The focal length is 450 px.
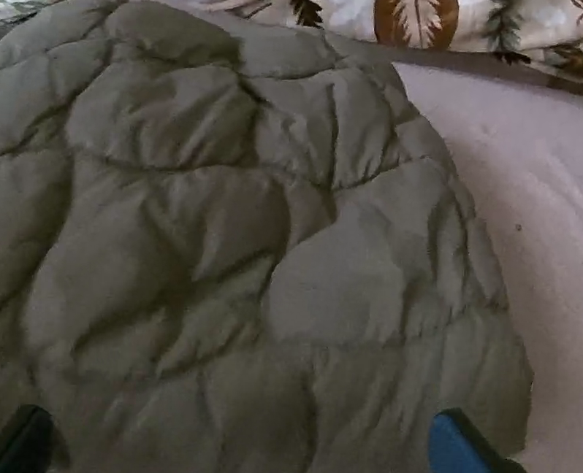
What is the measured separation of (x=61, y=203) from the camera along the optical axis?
17.2cm

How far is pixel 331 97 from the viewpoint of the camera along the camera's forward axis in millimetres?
264

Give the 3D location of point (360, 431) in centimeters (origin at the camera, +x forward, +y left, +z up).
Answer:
(16.0, -2.8, -7.4)

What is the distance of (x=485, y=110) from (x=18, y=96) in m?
0.47

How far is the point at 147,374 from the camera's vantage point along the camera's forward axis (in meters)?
0.15

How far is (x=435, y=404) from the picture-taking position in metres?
0.17

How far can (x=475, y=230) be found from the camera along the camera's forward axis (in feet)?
0.70

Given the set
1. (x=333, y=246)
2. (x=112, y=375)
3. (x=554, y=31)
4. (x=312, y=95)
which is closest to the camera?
(x=112, y=375)

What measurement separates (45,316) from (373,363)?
0.13 metres

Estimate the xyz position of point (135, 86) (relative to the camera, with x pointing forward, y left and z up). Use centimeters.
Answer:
(21.6, 7.9, 8.0)

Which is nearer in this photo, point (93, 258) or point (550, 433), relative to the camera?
point (93, 258)

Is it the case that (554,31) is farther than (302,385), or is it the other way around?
(554,31)

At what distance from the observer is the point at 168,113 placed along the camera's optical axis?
0.21 metres

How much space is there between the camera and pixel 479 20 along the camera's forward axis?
0.48 meters

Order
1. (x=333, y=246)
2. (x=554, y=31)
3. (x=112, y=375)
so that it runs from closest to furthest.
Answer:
(x=112, y=375) < (x=333, y=246) < (x=554, y=31)

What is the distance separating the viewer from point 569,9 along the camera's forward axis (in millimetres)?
492

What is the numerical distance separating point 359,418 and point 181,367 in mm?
70

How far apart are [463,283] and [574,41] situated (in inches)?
20.88

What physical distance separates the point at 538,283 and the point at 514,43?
0.36m

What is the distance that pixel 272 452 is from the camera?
15.8 cm

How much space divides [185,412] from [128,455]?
0.03 metres

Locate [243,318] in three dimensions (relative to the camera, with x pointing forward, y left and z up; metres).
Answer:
(0.170, 0.018, -0.031)

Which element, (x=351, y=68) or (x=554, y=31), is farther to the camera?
(x=554, y=31)
